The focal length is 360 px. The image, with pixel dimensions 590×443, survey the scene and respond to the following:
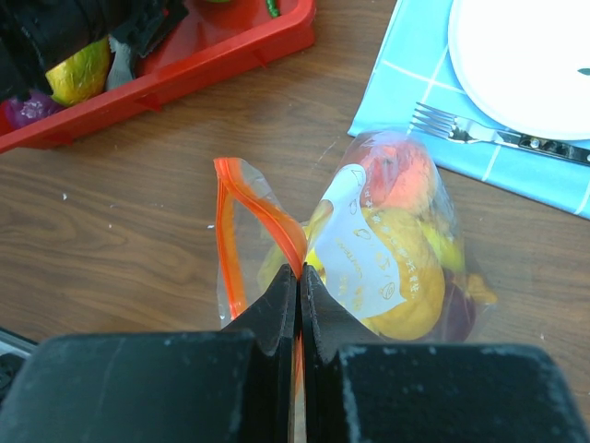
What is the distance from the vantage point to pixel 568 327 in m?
0.330

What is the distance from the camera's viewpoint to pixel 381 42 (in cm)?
37.1

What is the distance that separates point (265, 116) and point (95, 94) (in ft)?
0.707

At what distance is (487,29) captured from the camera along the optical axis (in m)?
0.334

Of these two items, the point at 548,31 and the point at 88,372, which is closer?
the point at 88,372

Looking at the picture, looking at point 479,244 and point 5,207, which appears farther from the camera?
point 5,207

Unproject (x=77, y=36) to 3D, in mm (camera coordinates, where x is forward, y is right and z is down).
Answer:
(272, -170, -145)

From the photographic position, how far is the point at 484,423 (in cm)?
2.9

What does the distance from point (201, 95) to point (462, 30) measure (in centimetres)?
28.9

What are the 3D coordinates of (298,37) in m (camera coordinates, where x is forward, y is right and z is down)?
(0.360, -0.004, -0.190)

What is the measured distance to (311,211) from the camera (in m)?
0.397

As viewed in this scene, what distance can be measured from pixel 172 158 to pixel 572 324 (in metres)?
0.458

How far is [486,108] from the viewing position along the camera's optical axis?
334 mm

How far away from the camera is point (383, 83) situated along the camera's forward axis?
36.7cm

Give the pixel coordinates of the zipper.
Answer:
[224,240]

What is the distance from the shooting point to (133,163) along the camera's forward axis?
0.463 m

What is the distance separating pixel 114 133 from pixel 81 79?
7.3 centimetres

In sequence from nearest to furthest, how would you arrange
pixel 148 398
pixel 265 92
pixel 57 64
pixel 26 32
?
pixel 148 398, pixel 26 32, pixel 57 64, pixel 265 92
